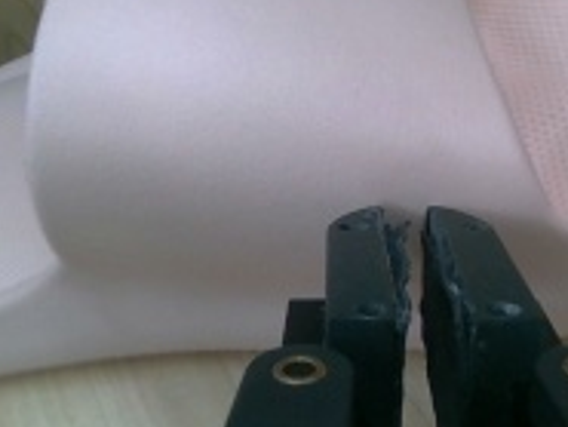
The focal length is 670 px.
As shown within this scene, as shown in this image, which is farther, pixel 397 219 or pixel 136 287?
pixel 136 287

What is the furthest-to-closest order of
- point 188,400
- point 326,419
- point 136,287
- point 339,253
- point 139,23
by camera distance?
point 188,400
point 136,287
point 139,23
point 339,253
point 326,419

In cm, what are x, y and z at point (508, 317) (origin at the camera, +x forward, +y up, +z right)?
(7.0, -1.1, 2.4)

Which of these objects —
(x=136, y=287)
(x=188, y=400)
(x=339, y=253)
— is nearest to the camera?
(x=339, y=253)

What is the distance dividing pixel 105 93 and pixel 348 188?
3.9 centimetres

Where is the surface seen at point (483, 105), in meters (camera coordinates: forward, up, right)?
(0.098, 0.016, 0.030)

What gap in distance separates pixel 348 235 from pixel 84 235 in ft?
0.16

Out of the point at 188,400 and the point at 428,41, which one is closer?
the point at 428,41

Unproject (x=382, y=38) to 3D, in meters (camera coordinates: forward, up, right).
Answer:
(0.105, 0.028, 0.016)

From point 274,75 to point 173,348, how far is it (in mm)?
88

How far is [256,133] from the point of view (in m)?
0.10

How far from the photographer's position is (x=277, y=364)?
0.233 feet

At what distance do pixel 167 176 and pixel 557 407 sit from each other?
0.212ft

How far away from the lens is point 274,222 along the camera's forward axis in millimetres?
104

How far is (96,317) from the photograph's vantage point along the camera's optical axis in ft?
0.54

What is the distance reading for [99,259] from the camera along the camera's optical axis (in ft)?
0.42

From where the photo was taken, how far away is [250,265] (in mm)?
116

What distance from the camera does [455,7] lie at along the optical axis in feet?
0.36

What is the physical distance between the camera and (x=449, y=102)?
0.10 metres

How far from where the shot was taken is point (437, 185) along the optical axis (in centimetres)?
9.8

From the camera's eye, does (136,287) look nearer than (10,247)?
Yes

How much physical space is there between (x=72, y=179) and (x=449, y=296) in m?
0.06

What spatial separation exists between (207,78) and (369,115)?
0.03 meters
